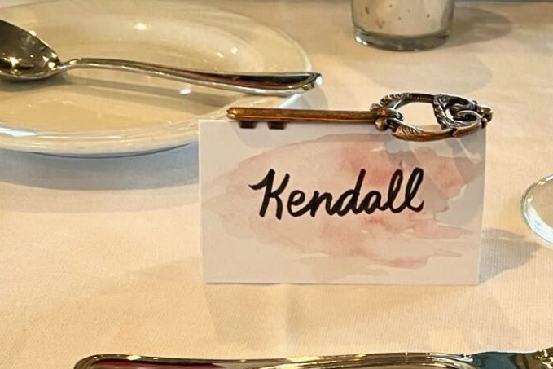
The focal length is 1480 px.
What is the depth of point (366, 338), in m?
0.462
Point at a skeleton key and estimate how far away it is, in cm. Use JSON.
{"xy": [383, 115], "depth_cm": 46.7}
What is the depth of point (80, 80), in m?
0.626
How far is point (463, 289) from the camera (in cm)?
48.8
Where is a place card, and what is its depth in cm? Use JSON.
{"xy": [340, 205], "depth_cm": 47.8}
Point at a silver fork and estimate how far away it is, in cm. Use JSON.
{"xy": [482, 366], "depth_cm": 44.0}
